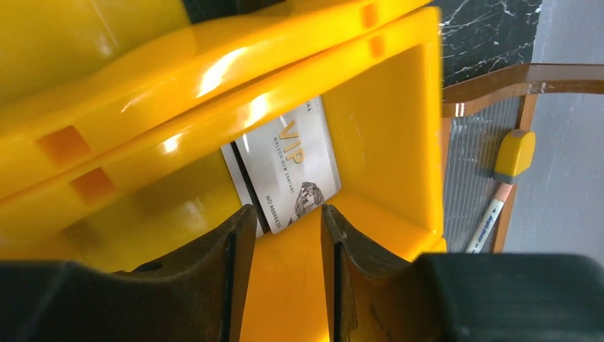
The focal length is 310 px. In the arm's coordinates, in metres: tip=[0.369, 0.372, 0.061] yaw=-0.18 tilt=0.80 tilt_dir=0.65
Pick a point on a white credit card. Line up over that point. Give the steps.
White credit card: pixel (285, 151)
Spot straight below the gripper: (254, 190)
Offset right in the image ≈ 0.020 m
Offset up in the image ≈ 0.020 m
Image right, in the arm's axes = (cos(yaw), sin(yaw)) = (cos(-0.18), sin(-0.18)) = (0.984, -0.179)
Image up, in the arm's axes = (-sin(yaw), cos(yaw)) = (0.179, 0.984)
Move = offset right * image right + offset up * image up = 0.020 * (0.984, -0.179) + 0.020 * (0.179, 0.984) = (0.023, 0.016) m
Target = tip + move = (0.369, 0.372) + (0.023, 0.016) = (0.392, 0.388) m
Length of the move = sqrt(0.023^2 + 0.016^2) = 0.028 m
Lined up to begin with (within 0.02 m)? 0.028 >= 0.02, so no
